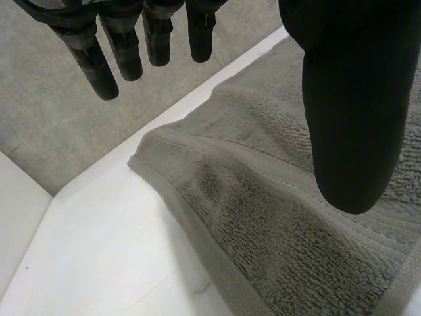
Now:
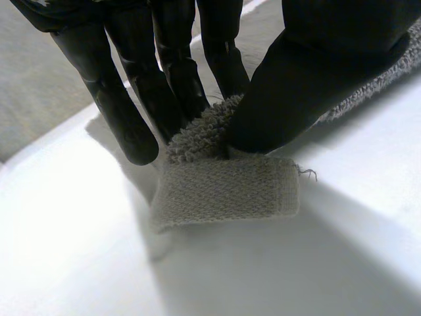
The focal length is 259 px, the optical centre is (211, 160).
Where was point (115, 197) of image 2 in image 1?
[160, 232]
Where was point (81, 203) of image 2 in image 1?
[131, 237]
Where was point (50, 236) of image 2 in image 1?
[108, 266]
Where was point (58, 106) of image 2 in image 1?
[98, 143]
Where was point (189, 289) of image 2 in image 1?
out of view
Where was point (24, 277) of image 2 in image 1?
[90, 302]
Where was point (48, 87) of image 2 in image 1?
[90, 127]
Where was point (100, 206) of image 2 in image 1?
[148, 240]
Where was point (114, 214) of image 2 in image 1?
[161, 248]
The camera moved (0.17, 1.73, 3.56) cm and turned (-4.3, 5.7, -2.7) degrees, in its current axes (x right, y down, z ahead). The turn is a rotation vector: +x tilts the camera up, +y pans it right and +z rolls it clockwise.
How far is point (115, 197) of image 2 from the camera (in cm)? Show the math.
In image 1: (160, 232)
Lens distortion: small
Corrected for the turn = (160, 232) rotated by (4.3, -5.7, 2.7) degrees = (131, 210)
Parallax in x = 131 − 115 = 16 px
Pixels from centre = 131 − 211 = -80 px
Depth = (focal length × move right − pixels from centre × move ahead) / parallax = (259 × 0.17 − (-80) × 3.56) / 16 = (44.03 − (-284.8)) / 16 = 328.83 / 16 = 20.6 cm
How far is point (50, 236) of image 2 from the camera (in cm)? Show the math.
In image 1: (108, 266)
Lens distortion: small
Corrected for the turn = (108, 266) rotated by (4.3, -5.7, 2.7) degrees = (76, 243)
Parallax in x = 76 − 50 = 26 px
Pixels from centre = 76 − 211 = -135 px
Depth = (focal length × move right − pixels from centre × move ahead) / parallax = (259 × 0.17 − (-135) × 3.56) / 26 = (44.03 − (-480.6)) / 26 = 524.63 / 26 = 20.2 cm
